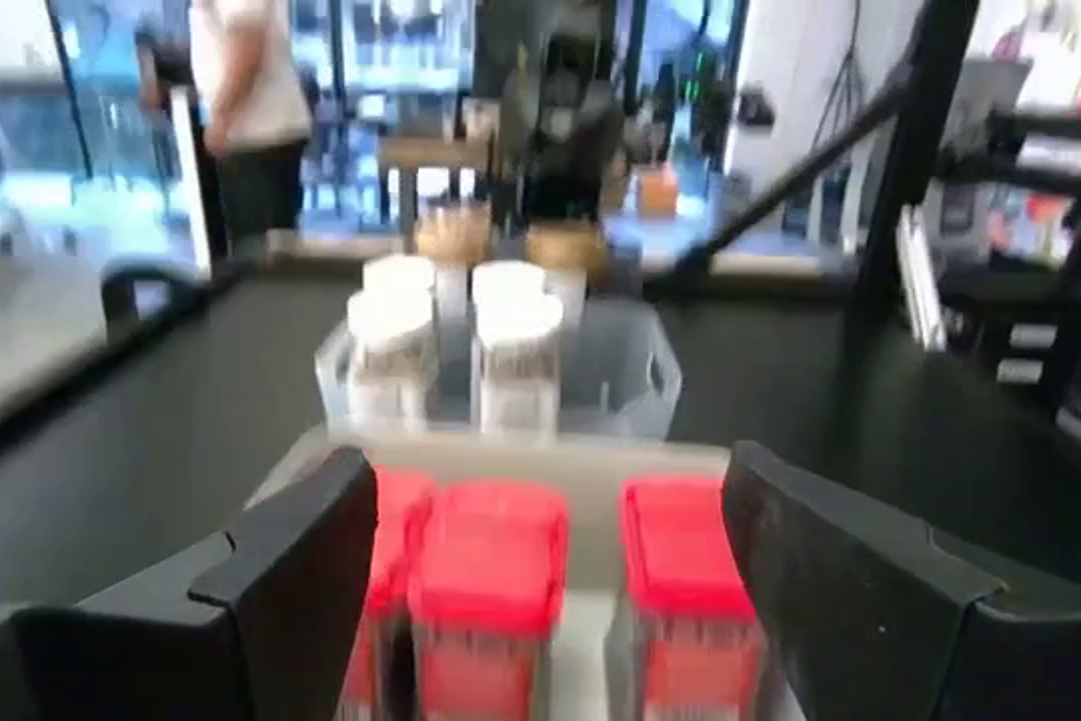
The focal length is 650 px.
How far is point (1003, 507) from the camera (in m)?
0.341
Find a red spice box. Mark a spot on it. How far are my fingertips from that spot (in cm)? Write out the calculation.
Where the fingertips would meet: pixel (548, 479), depth ~ 11.0 cm
Red spice box: pixel (485, 589), depth ~ 19.7 cm
Forward = object depth - fingertip depth = 19.7 - 11.0 = 8.7 cm
Right of the fingertips ~ -1.1 cm
Down from the fingertips ~ 4.9 cm
Straight-line distance = sqrt(forward**2 + right**2 + down**2) = sqrt(8.7**2 + (-1.1)**2 + 4.9**2) = 10.0 cm
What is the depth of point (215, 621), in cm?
5.6
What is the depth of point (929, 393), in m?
0.457
